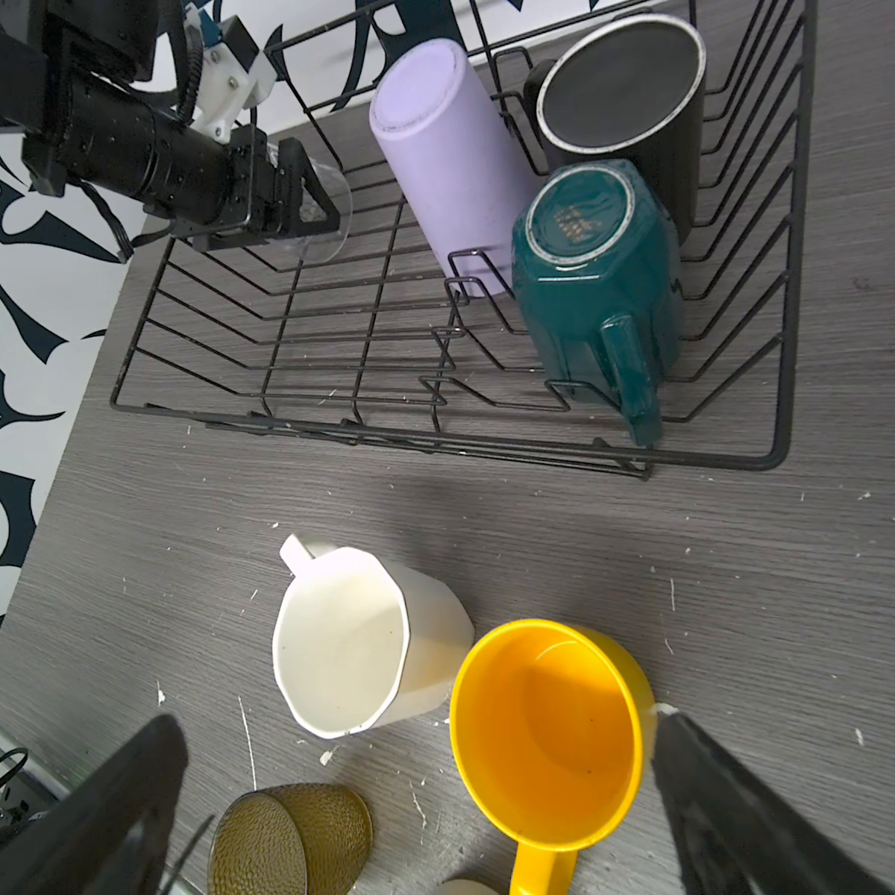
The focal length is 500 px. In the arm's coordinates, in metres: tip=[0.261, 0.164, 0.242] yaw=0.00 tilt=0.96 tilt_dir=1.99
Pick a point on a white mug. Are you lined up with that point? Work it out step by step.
White mug: pixel (371, 626)
Where the gripper would land if lowered straight down: (635, 695)
Error right in the image: about -0.148 m
Error up in the image: about 0.035 m
Image right, in the arm's axes = (cos(yaw), sin(yaw)) = (cos(0.00), sin(0.00)) = (1.000, 0.000)
Image up, in the arm's axes = (-sin(yaw), cos(yaw)) = (0.000, 1.000)
Move = error right * image right + error up * image up = -0.148 * (1.000, 0.000) + 0.035 * (0.000, 1.000) = (-0.148, 0.035) m
New position = tip + move = (0.261, 0.164) + (-0.148, 0.035) = (0.113, 0.199) m
Distance to move = sqrt((-0.148)^2 + 0.035^2) = 0.152 m
Lined up (within 0.02 m)? 0.152 >= 0.02, so no
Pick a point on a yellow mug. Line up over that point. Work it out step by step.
Yellow mug: pixel (550, 716)
Where the gripper would land if lowered straight down: (635, 695)
Error right in the image: about -0.047 m
Error up in the image: about -0.012 m
Image right, in the arm's axes = (cos(yaw), sin(yaw)) = (cos(0.00), sin(0.00)) = (1.000, 0.000)
Image up, in the arm's axes = (-sin(yaw), cos(yaw)) = (0.000, 1.000)
Move = error right * image right + error up * image up = -0.047 * (1.000, 0.000) + (-0.012) * (0.000, 1.000) = (-0.047, -0.012) m
New position = tip + move = (0.261, 0.164) + (-0.047, -0.012) = (0.214, 0.152) m
Distance to move = sqrt((-0.047)^2 + (-0.012)^2) = 0.049 m
Lined up before moving (within 0.02 m)? 0.049 >= 0.02, so no
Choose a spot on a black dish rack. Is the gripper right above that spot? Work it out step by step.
Black dish rack: pixel (356, 349)
Where the gripper would land if lowered straight down: (635, 695)
Error right in the image: about -0.198 m
Error up in the image: about 0.260 m
Image right, in the arm's axes = (cos(yaw), sin(yaw)) = (cos(0.00), sin(0.00)) = (1.000, 0.000)
Image up, in the arm's axes = (-sin(yaw), cos(yaw)) = (0.000, 1.000)
Move = error right * image right + error up * image up = -0.198 * (1.000, 0.000) + 0.260 * (0.000, 1.000) = (-0.198, 0.260) m
New position = tip + move = (0.261, 0.164) + (-0.198, 0.260) = (0.063, 0.424) m
Distance to move = sqrt((-0.198)^2 + 0.260^2) = 0.327 m
Lined up (within 0.02 m)? 0.327 >= 0.02, so no
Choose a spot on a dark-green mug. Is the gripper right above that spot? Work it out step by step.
Dark-green mug: pixel (595, 234)
Where the gripper would land if lowered straight down: (635, 695)
Error right in the image: about 0.031 m (as if seen from straight overhead; perspective puts the point's pixel left of the landing spot)
Error up in the image: about 0.171 m
Image right, in the arm's axes = (cos(yaw), sin(yaw)) = (cos(0.00), sin(0.00)) = (1.000, 0.000)
Image up, in the arm's axes = (-sin(yaw), cos(yaw)) = (0.000, 1.000)
Move = error right * image right + error up * image up = 0.031 * (1.000, 0.000) + 0.171 * (0.000, 1.000) = (0.031, 0.171) m
New position = tip + move = (0.261, 0.164) + (0.031, 0.171) = (0.292, 0.335) m
Distance to move = sqrt(0.031^2 + 0.171^2) = 0.174 m
Lined up (within 0.02 m)? 0.174 >= 0.02, so no
